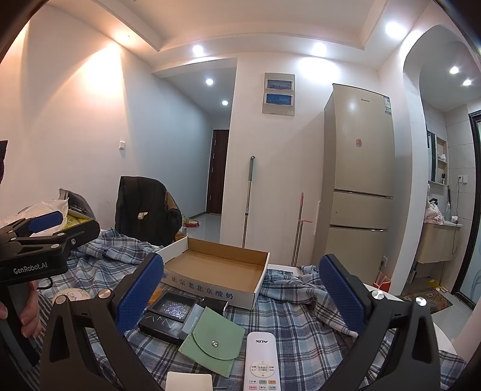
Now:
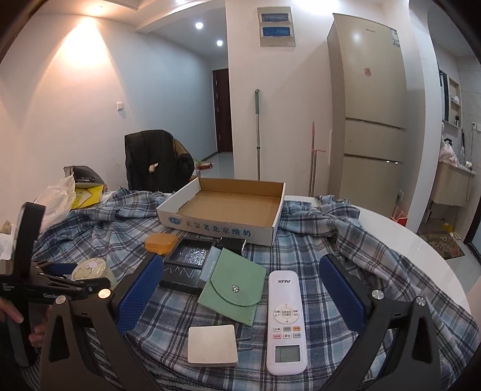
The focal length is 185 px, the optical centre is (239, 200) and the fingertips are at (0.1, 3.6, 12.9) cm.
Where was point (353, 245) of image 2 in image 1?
[330, 311]
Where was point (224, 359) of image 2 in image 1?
out of view
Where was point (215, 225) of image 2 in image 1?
[199, 285]
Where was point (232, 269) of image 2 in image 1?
[213, 326]
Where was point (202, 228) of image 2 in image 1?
[186, 285]
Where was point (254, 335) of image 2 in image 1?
[230, 385]
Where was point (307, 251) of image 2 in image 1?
[286, 317]
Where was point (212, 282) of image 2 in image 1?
[193, 335]
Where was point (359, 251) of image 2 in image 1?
[336, 316]
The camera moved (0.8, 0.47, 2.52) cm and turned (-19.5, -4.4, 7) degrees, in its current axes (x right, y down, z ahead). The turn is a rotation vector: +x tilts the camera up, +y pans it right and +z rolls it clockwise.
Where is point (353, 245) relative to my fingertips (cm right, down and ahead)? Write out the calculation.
Same point in image 1: (330, 311)
Lens distortion: too large to triangulate
Depth: about 24.7 cm
Right of the camera: about 18.0 cm
Down from the camera: about 7.1 cm
From the fingertips = (right, down, depth) - fingertips = (18.0, 7.1, 24.7) - (0.1, 3.6, 12.9) = (17.9, 3.5, 11.8) cm
Between the fingers? no
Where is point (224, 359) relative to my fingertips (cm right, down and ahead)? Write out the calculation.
Same point in image 1: out of view, so can't triangulate
Depth: about 12.5 cm
Right of the camera: about -1.5 cm
Down from the camera: about 14.8 cm
From the fingertips = (right, down, depth) - fingertips = (-1.5, 14.8, 12.5) - (0.1, 3.6, 12.9) = (-1.6, 11.2, -0.4) cm
Between the fingers? no
